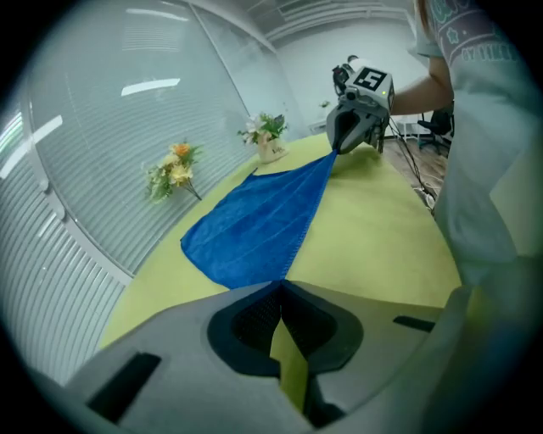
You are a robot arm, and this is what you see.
Question: Estimate the camera's range to the towel at [254, 220]. In millimeters, please.
Answer: approx. 202 mm

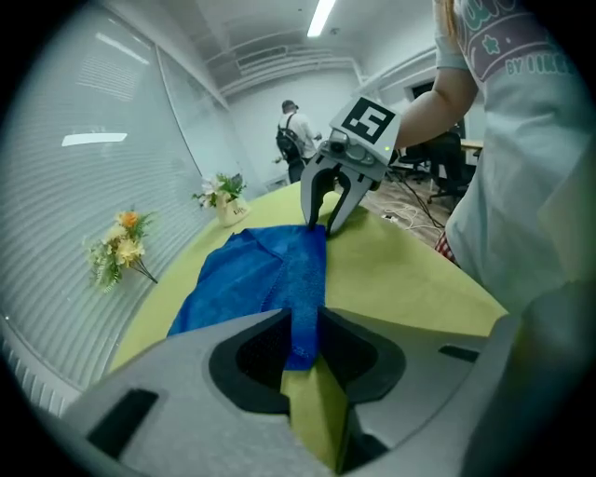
Question: Estimate the camera's range to pixel [210, 284]. In millimeters, please.
Answer: approx. 175 mm

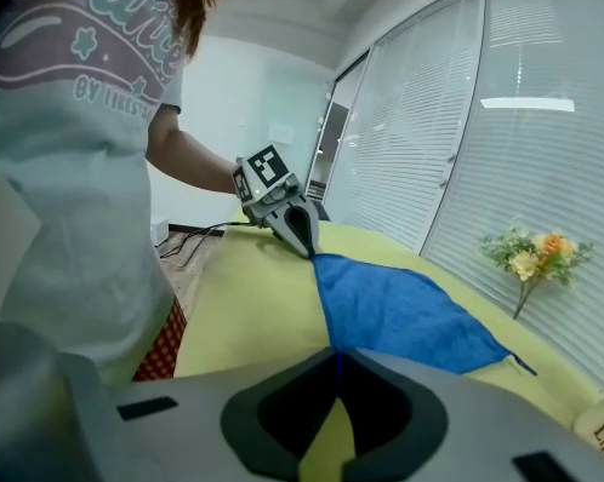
Question: Estimate the camera's range to the towel at [397, 304]. In millimeters, please.
Answer: approx. 214 mm

